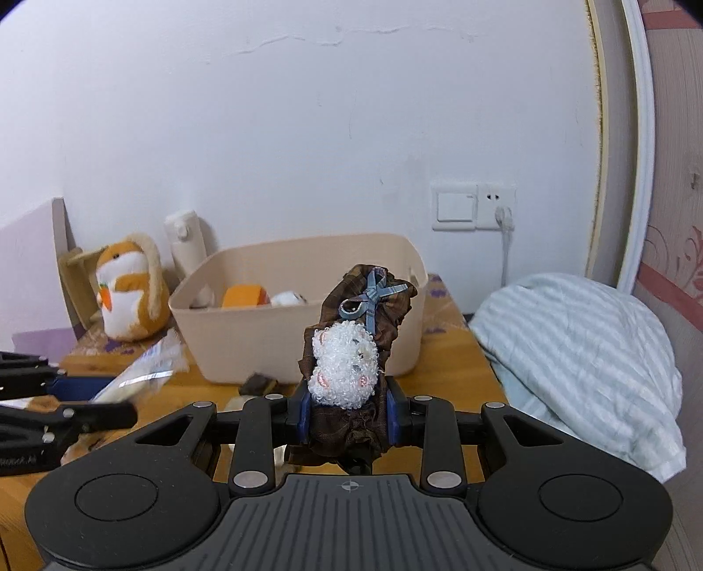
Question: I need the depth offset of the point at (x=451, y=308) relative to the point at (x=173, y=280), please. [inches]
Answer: Approximately -3.5 inches

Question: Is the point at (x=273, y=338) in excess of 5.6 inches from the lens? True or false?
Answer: True

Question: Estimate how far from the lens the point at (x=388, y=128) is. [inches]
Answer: Approximately 19.1 inches

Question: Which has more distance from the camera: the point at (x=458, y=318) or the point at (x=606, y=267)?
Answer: The point at (x=606, y=267)

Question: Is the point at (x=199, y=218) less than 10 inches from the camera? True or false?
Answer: False

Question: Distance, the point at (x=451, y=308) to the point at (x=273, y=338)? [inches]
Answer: Approximately 11.6 inches

